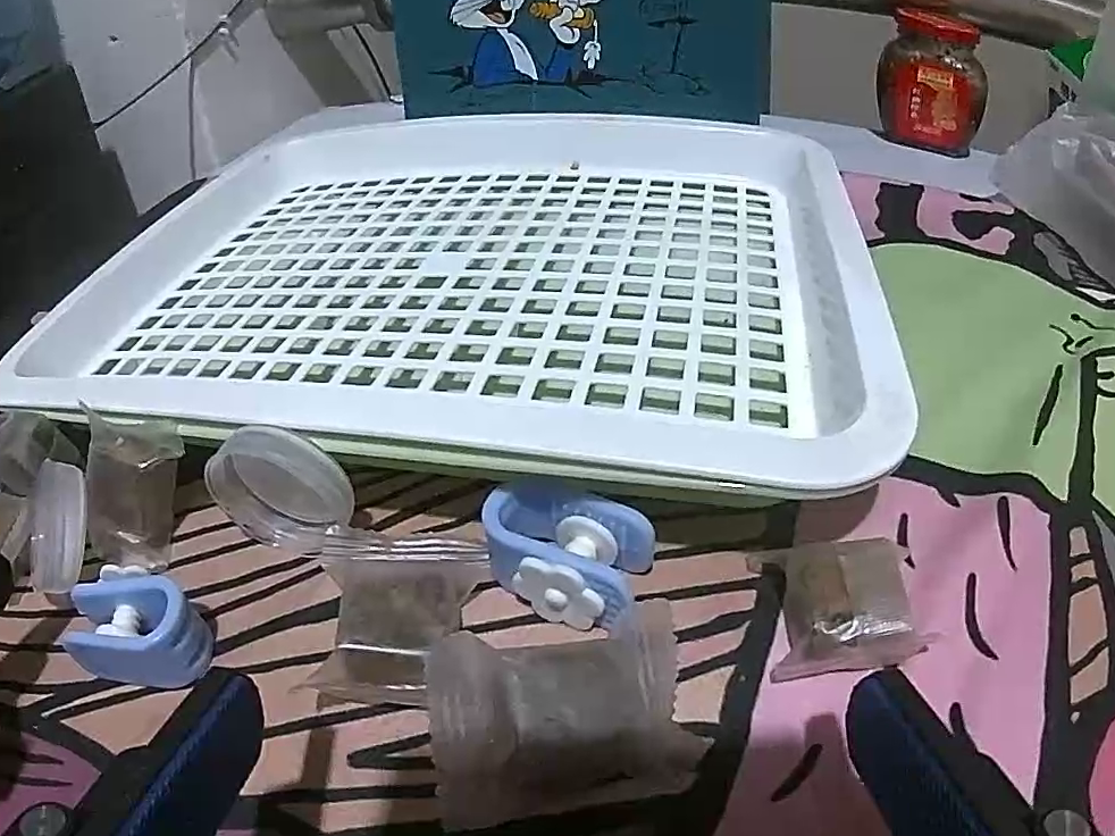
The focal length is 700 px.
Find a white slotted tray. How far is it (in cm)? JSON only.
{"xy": [593, 297], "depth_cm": 24.5}
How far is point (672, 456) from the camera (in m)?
0.149
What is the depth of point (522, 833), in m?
0.127
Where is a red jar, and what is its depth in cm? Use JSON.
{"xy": [933, 82], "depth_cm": 37.3}
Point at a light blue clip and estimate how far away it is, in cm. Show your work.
Position in the image: (561, 549)
Edges: (484, 527), (627, 577)
Apparent size = sqrt((627 - 484)**2 + (577 - 527)**2) = 151 px
Real size ~ 3.4 cm
Distance = focal length * real size / apparent size = 700 * 3.4 / 151 = 15.8 cm
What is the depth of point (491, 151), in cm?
34.8
